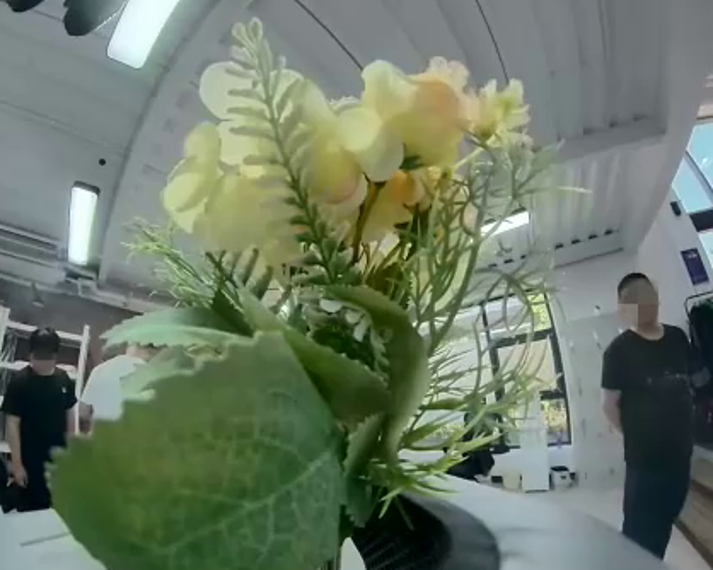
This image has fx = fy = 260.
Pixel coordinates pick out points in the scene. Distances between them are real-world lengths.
- distance point (x=553, y=418) to point (x=529, y=466): 0.91 m
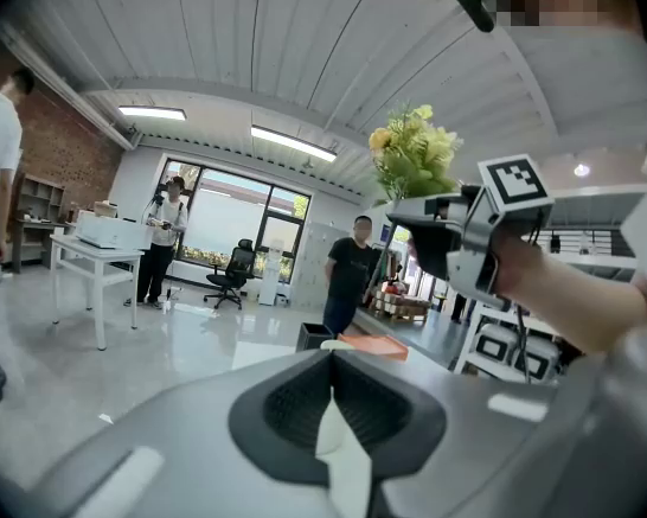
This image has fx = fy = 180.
- distance point (x=192, y=294) to the bouquet @ (x=414, y=153): 3.51 m
